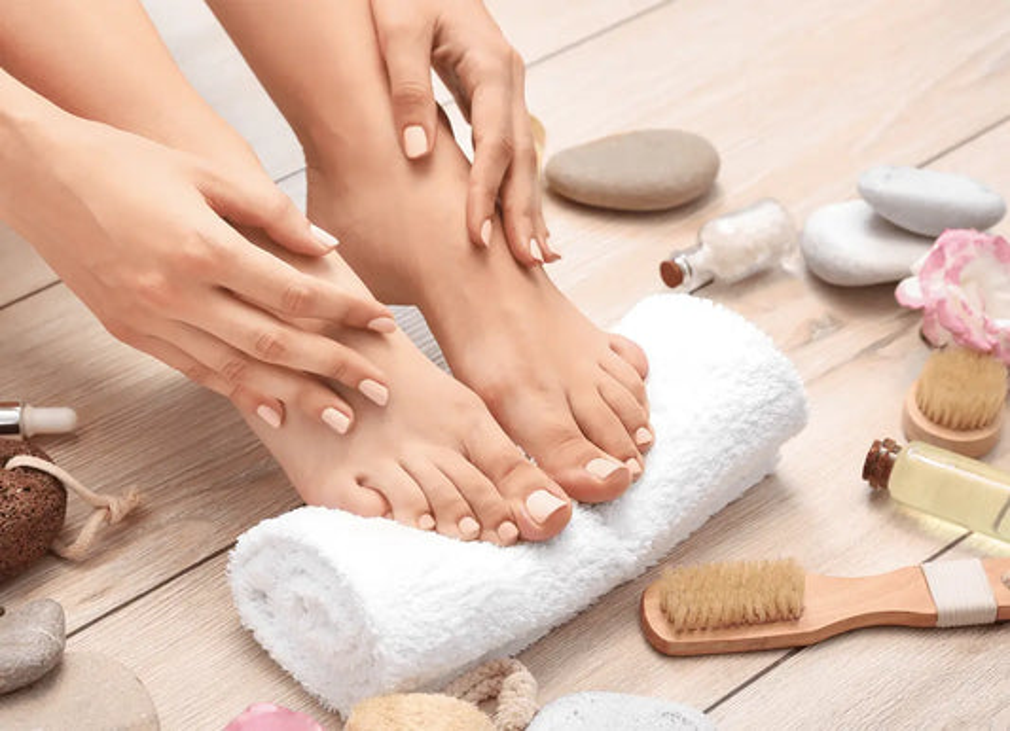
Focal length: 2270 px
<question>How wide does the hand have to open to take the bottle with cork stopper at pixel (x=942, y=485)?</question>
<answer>3 centimeters</answer>
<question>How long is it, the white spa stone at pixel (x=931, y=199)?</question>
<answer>7 centimeters</answer>
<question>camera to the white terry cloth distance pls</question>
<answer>93 centimeters</answer>
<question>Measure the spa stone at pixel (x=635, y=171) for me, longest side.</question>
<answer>9 centimeters</answer>
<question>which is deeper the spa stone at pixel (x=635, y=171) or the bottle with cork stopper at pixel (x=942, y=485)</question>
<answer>the spa stone</answer>
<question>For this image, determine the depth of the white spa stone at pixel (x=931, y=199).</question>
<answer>113 centimeters</answer>
